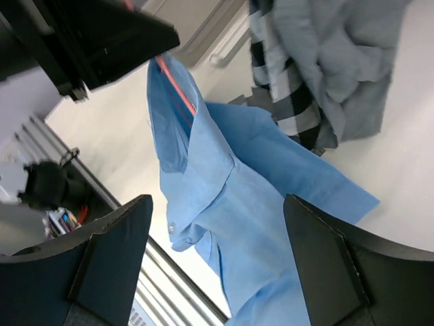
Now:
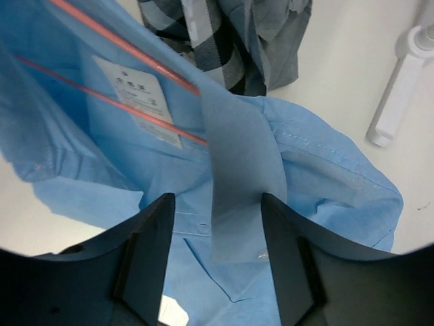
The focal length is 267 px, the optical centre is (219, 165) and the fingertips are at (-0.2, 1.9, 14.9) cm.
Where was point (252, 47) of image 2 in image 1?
[322, 106]
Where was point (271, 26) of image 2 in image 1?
[341, 92]
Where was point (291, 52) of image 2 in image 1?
[370, 111]
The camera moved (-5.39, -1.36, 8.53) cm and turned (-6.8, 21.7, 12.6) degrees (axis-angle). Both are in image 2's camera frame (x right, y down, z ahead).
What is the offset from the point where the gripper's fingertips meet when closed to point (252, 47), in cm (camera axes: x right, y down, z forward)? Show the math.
In image 1: (322, 106)
Lens distortion: small
Without the rotation = (322, 106) rotated by (6.8, -21.7, -12.6) degrees = (200, 66)
Shift in x = 200 - 252 = -52 px
Pixels from centre = 200 - 219 = -19 px
Depth = (focal length * move right - pixels from centre * move ahead) / shift = (267 * (-5.39) - (-19) * 8.53) / (-52) = (-1439.13 - (-162.07)) / (-52) = -1277.06 / (-52) = 24.6 cm
Right of the camera = (x - centre x) * depth / focal length = (252 - 219) * 24.6 / 267 = 3.0 cm
Down from the camera = (y - centre y) * depth / focal length = (47 - 165) * 24.6 / 267 = -10.9 cm
Offset = (right, down, depth) - fingertips = (3.0, -10.9, 24.6) - (-0.2, 1.9, 14.9) = (3.2, -12.8, 9.7) cm
If I closed now, would that point be between the fingertips? no
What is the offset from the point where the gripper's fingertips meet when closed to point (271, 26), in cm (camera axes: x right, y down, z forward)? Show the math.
In image 1: (341, 92)
Lens distortion: small
Without the rotation = (341, 92) rotated by (6.8, -21.7, -12.6) degrees = (215, 51)
Shift in x = 215 - 271 = -56 px
Pixels from centre = 215 - 219 = -4 px
Depth = (focal length * move right - pixels from centre * move ahead) / shift = (267 * (-5.39) - (-4) * 8.53) / (-56) = (-1439.13 - (-34.12)) / (-56) = -1405.01 / (-56) = 25.1 cm
Right of the camera ≈ 5.0 cm
Down from the camera ≈ -13.2 cm
Offset = (right, down, depth) - fingertips = (5.0, -13.2, 25.1) - (-0.2, 1.9, 14.9) = (5.2, -15.1, 10.2) cm
If I closed now, would that point be between the fingertips? no
